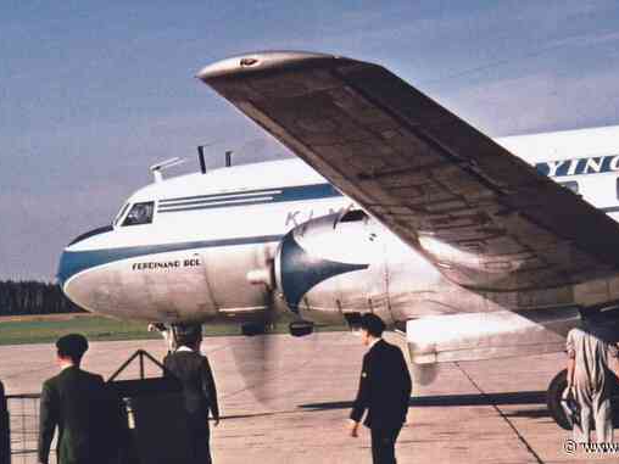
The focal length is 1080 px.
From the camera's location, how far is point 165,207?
17.9 metres

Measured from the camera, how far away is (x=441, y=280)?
14036 millimetres

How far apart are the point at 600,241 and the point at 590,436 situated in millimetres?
2279

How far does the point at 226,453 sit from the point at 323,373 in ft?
35.9

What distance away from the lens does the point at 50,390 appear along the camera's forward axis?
25.1 feet

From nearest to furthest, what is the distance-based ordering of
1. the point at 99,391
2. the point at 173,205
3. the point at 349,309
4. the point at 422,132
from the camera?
the point at 99,391, the point at 422,132, the point at 349,309, the point at 173,205

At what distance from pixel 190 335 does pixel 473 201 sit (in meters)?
3.31

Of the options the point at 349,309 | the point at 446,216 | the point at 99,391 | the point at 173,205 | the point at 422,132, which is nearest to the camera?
the point at 99,391

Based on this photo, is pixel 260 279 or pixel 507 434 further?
pixel 260 279

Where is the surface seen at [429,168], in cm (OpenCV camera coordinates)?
(121, -64, 1082)

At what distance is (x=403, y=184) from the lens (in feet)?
37.2

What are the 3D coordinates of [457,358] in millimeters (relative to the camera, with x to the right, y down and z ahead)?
(1843, 1578, 13387)

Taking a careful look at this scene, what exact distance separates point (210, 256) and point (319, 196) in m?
1.97

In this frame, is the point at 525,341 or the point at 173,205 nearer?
the point at 525,341

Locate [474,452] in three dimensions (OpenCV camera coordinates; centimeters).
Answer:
(189, 252, 1229)

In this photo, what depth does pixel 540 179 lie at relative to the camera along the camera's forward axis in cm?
1076

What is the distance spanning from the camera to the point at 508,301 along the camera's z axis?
13.6 metres

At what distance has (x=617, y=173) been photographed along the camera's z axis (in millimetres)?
14459

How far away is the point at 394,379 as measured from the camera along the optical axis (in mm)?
9246

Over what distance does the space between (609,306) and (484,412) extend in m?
3.29

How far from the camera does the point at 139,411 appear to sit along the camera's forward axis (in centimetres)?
832

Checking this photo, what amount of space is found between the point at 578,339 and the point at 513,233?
4.60 ft

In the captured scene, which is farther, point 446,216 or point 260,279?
point 260,279
